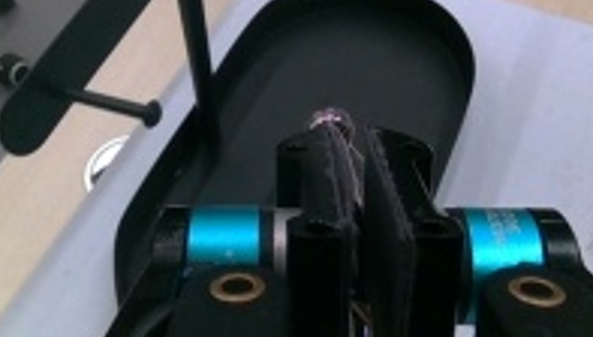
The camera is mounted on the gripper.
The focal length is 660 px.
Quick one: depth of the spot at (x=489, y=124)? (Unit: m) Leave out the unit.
0.421
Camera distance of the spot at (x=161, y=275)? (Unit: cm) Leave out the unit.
8.2
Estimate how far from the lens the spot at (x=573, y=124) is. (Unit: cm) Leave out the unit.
41.8
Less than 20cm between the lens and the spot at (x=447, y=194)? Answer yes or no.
No
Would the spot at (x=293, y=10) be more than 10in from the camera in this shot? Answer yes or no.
Yes
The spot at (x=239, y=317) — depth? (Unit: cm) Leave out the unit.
6.6
